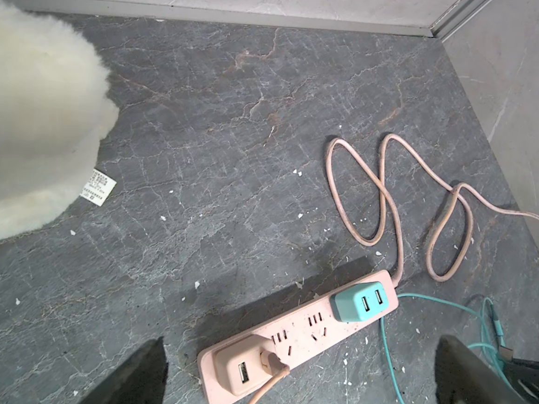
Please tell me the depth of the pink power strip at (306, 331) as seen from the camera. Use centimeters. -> Approximately 30.6 cm.
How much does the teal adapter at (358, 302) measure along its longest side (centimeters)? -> It measures roughly 5.4 cm.
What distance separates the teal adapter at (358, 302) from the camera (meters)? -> It's about 0.293 m away.
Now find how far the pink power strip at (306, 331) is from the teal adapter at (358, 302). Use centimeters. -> Close to 6.0 cm.
